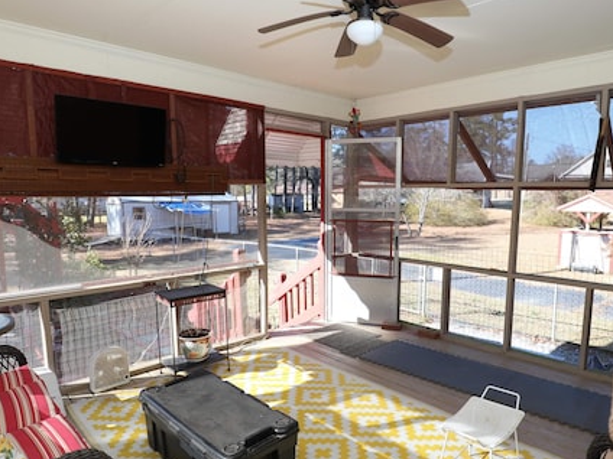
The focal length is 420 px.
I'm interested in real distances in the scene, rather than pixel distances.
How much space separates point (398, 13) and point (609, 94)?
91.3 inches

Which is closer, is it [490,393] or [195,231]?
[490,393]

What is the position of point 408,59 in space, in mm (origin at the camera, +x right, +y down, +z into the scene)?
(857, -1405, 3480)

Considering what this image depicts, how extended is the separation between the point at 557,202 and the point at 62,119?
4.08 meters

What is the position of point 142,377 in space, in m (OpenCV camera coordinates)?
(-1.38, 1.27, 3.67)

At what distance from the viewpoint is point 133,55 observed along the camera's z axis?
3.51 m

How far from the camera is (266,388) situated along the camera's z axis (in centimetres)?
339

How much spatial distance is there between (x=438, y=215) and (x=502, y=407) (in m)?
2.64

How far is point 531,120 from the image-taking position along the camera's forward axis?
3737mm

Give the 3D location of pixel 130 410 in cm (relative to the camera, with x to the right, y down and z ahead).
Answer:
(-126, 132, 312)

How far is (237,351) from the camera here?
13.8 feet

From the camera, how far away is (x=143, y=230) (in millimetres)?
3762

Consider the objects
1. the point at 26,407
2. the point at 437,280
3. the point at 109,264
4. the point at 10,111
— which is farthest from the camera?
the point at 437,280

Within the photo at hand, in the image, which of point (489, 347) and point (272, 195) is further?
point (272, 195)

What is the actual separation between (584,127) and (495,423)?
2.67 meters

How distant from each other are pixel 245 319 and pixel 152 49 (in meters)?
2.61

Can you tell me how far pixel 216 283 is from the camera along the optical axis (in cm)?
426

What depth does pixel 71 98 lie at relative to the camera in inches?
123

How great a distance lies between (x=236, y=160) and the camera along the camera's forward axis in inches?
162

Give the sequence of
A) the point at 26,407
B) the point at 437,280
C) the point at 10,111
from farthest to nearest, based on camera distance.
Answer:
the point at 437,280 → the point at 10,111 → the point at 26,407

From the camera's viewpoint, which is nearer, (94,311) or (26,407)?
(26,407)

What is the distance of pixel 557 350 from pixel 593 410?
2.89 feet

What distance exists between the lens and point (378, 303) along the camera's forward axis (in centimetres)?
491
